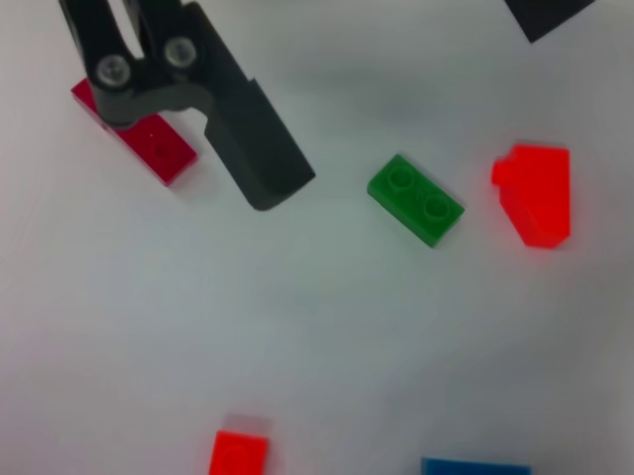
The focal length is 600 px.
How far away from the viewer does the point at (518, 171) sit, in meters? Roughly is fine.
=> 0.21 m
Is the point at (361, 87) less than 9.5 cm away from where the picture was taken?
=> nope
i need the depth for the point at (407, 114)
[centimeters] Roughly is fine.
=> 23 cm
